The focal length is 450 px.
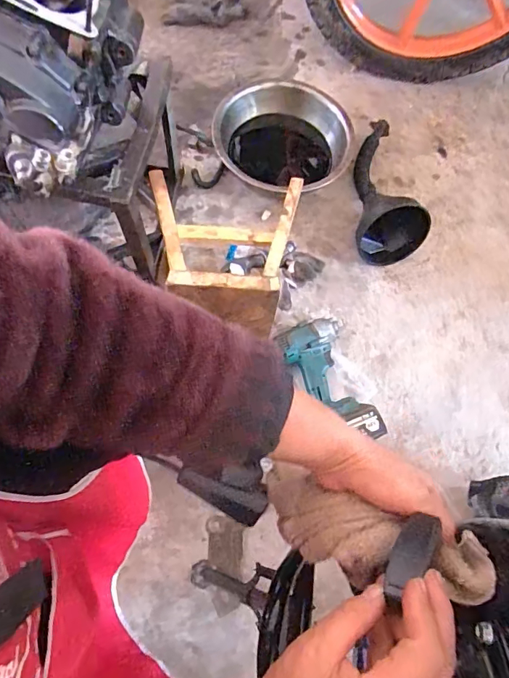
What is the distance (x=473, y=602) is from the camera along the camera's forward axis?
288mm

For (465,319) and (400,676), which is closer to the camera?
(400,676)

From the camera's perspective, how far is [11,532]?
37.3 centimetres

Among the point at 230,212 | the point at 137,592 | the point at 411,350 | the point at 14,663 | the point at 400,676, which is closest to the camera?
the point at 400,676

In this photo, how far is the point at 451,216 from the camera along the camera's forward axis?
1.028 meters

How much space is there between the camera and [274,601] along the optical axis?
0.381m

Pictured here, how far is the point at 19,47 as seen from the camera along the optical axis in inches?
21.31

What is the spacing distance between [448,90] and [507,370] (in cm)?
70.8

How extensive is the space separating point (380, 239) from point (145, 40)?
767 mm

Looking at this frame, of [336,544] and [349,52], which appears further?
[349,52]

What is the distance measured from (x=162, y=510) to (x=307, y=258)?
566mm

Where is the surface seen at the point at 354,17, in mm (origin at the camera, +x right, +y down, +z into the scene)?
(218, -701, 1059)

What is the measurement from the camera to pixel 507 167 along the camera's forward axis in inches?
43.03

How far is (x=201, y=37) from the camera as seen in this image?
1177 mm

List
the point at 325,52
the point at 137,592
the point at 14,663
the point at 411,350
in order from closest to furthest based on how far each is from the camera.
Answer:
the point at 14,663, the point at 137,592, the point at 411,350, the point at 325,52

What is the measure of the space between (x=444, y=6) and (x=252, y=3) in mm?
471

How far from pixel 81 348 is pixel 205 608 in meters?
0.611

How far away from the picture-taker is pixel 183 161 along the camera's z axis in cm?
102.0

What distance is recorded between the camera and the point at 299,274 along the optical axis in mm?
927

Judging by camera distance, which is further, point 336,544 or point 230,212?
point 230,212

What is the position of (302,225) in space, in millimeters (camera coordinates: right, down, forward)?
(102, -238, 984)

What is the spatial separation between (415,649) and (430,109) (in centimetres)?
119.5

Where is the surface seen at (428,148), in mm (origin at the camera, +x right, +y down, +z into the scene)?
(399, -435, 1086)
